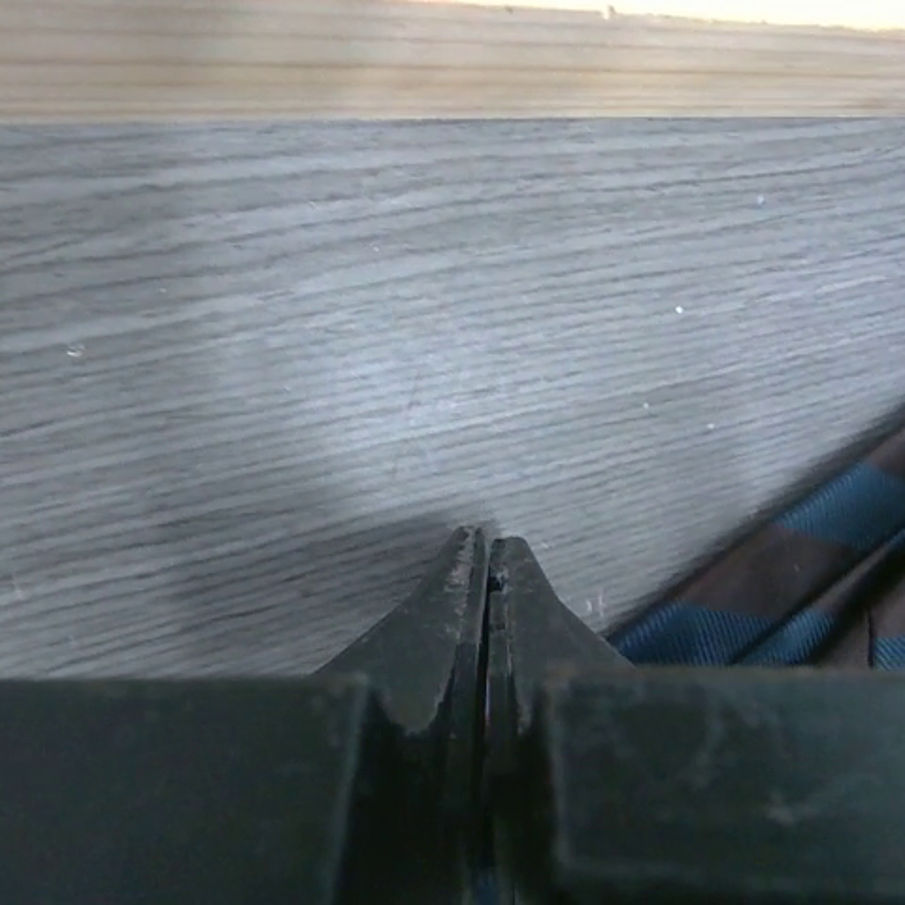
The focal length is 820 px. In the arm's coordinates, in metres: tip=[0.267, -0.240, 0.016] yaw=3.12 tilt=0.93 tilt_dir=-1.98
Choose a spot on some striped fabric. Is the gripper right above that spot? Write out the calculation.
Striped fabric: at (872, 579)
Where the gripper would land: (475, 552)
Gap right in the picture ≈ 0.100 m
Gap up in the picture ≈ -0.013 m
Picture right, in the arm's axes = (cos(yaw), sin(yaw)) = (cos(3.12), sin(3.12)) = (-1.000, 0.022)
Picture up, in the arm's axes = (-sin(yaw), cos(yaw)) = (-0.022, -1.000)
Move = gap right * picture right + gap up * picture up = 0.100 * (-1.000, 0.022) + (-0.013) * (-0.022, -1.000) = (-0.100, 0.015) m
New position = tip + move = (0.267, -0.240) + (-0.100, 0.015) = (0.167, -0.225) m
Length of the move = sqrt((-0.100)^2 + 0.015^2) = 0.101 m
Lined up (within 0.02 m)? 0.101 >= 0.02, so no
